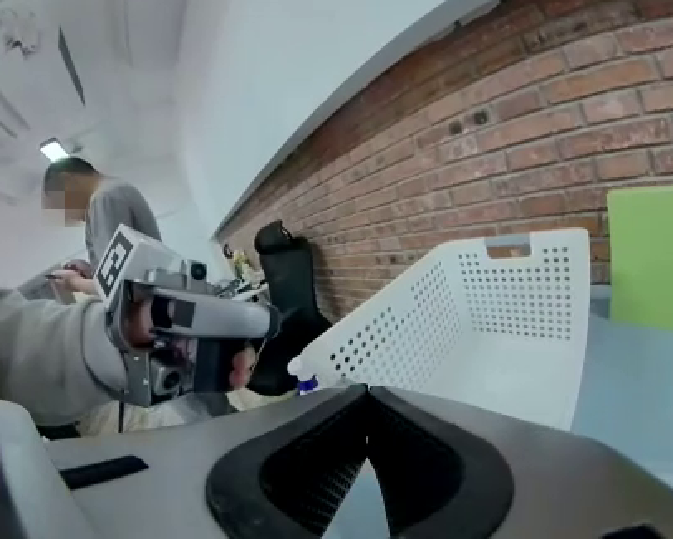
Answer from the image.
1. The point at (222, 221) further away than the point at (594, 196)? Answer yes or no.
Yes.
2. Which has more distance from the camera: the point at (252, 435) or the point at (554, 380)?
The point at (554, 380).
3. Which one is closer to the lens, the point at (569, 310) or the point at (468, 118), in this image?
The point at (569, 310).
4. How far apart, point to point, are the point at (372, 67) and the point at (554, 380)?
77.8cm.
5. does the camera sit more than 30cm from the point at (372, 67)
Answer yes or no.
Yes.
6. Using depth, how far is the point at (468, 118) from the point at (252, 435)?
69.2cm.
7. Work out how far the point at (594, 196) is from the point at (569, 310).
27.6cm.
